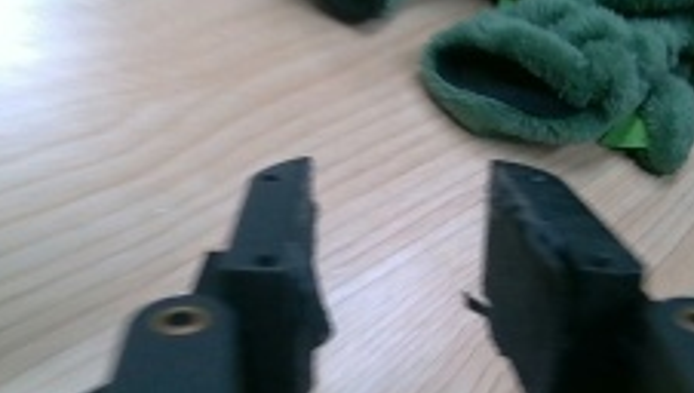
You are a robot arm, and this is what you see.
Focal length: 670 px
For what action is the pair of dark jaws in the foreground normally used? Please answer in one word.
Gripping
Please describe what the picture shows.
The picture shows an open dark gripper above a light wood-grain surface, with a fuzzy green fabric object at the upper right and part of a dark object at the top edge.
am i right that pixel column 93, row 210 is further from camera than pixel column 409, row 81
(Y/N)
N
Is pixel column 26, row 41 more remote from the camera than pixel column 591, row 351? (Y/N)
Y
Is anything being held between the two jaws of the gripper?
No, nothing is held.
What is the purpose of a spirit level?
A spirit level is used to check whether a surface is perfectly horizontal or vertical.
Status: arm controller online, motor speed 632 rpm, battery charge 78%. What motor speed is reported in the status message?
The reported motor speed is 632 rpm.
How far away from the viewer does the point @ column 588, row 53 sit? Reply in plain English.
20.9 cm or so.
farther from camera: pixel column 164, row 127 than pixel column 428, row 388? (Y/N)
Y
